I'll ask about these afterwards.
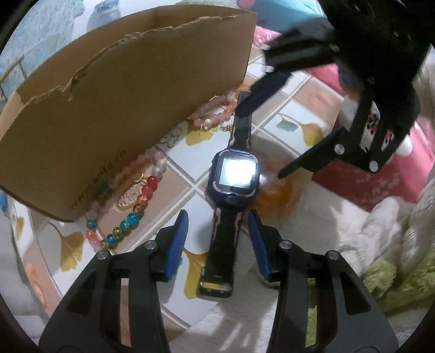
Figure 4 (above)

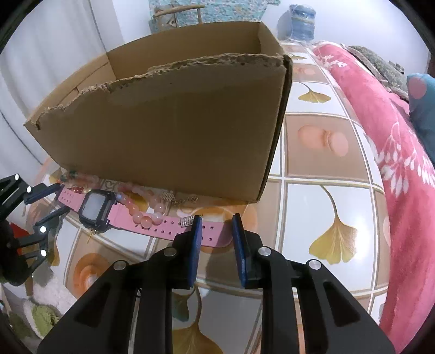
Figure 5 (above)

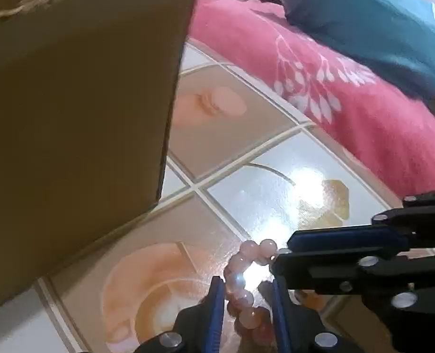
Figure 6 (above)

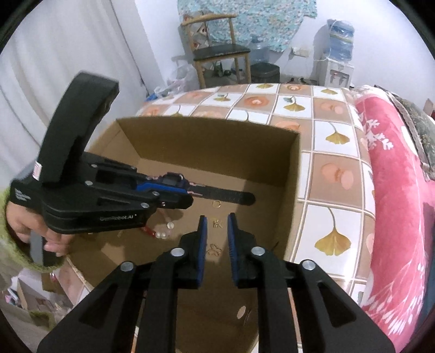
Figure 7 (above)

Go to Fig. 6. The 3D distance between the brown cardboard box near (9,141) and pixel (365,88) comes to 30.7 cm.
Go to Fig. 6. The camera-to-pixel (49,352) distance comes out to 8.8 cm.
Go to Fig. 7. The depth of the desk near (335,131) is 26.0 cm.
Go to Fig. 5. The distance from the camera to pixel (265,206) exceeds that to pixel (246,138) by 4.8 cm.
